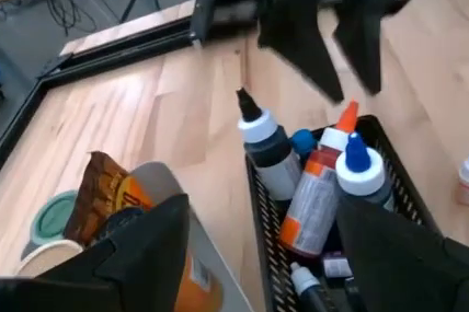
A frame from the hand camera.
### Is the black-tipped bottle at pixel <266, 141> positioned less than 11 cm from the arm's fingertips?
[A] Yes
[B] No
[B]

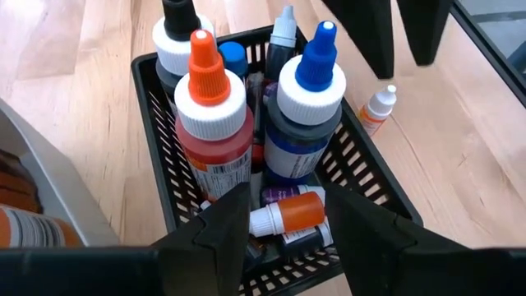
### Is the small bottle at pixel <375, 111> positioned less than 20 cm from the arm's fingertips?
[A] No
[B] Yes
[B]

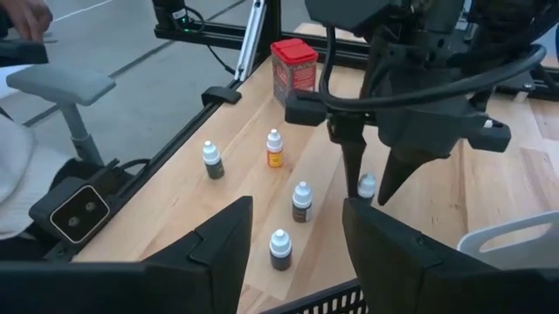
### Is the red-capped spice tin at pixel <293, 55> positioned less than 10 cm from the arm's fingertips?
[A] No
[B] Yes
[A]

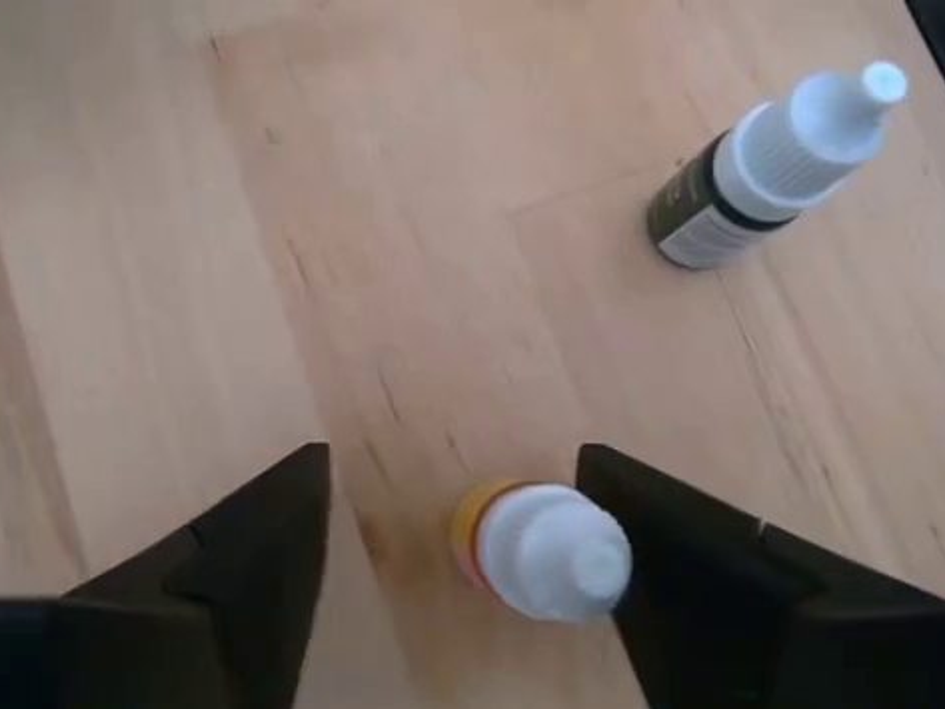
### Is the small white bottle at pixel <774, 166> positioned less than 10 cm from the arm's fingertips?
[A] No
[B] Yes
[B]

